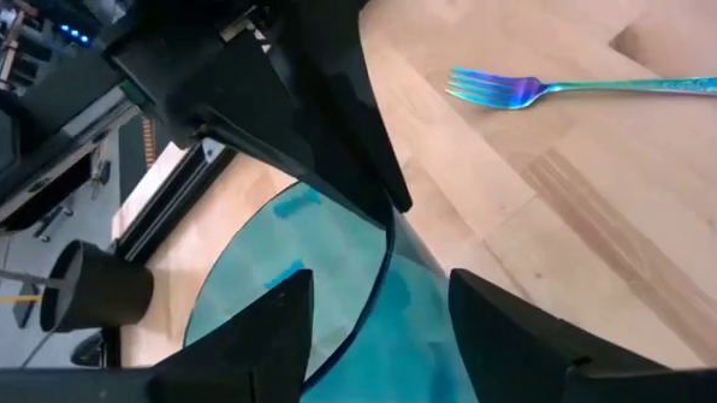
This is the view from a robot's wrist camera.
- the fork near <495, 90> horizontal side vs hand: right
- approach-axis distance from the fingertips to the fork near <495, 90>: 7.8in
